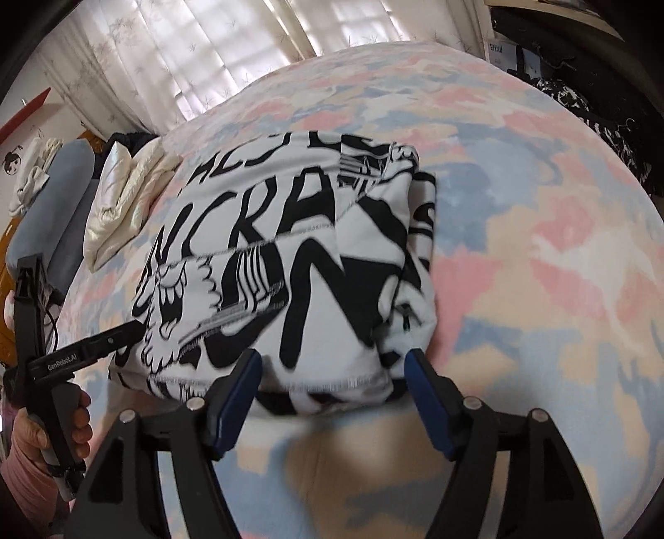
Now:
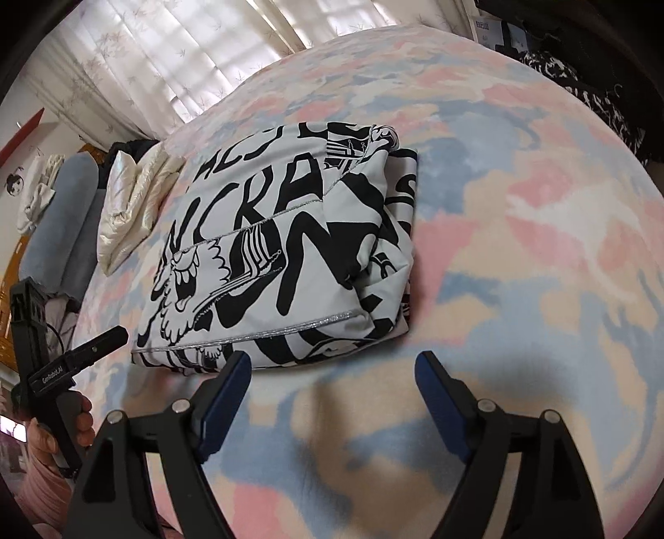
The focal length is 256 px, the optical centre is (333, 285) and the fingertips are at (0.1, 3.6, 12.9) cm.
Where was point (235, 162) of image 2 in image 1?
[234, 168]
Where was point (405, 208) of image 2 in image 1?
[425, 242]
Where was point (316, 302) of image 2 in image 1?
[330, 358]
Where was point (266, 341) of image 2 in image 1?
[265, 395]
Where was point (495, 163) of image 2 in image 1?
[518, 198]
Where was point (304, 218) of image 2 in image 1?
[312, 246]
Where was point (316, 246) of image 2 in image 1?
[328, 283]
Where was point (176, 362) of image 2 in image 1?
[157, 392]
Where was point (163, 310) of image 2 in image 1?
[147, 333]
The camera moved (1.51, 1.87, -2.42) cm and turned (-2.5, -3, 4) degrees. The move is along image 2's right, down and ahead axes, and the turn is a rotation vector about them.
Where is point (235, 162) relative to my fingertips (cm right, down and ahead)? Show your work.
Match in image 1: (234, 168)
Lens distortion: too large to triangulate
Depth ≈ 27.3 cm
Right of the camera ≈ -12.2 cm
Down from the camera ≈ -15.4 cm
Offset = (right, down, depth) - fingertips = (-12.2, -15.4, 27.3) - (0.1, 3.6, 12.9) = (-12.3, -19.0, 14.4) cm
Between the fingers? no
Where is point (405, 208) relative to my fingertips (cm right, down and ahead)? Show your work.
Match in image 1: (425, 242)
Lens distortion: small
With the camera's turn undone = (425, 242) rotated by (2.5, 3, -4) degrees = (438, 222)
Disparity in x = 438 - 405 = 33 px
Pixels from centre = 438 - 333 = 105 px
Depth = (focal length × move right - pixels from centre × move ahead) / disparity = (256 × 1.51 - 105 × (-2.42)) / 33 = (386.56 - (-254.1)) / 33 = 640.66 / 33 = 19.4 cm
Right of the camera ≈ 5.9 cm
Down from the camera ≈ -6.3 cm
Offset = (right, down, depth) - fingertips = (5.9, -6.3, 19.4) - (0.1, 3.6, 12.9) = (5.8, -9.9, 6.5) cm
Between the fingers? no
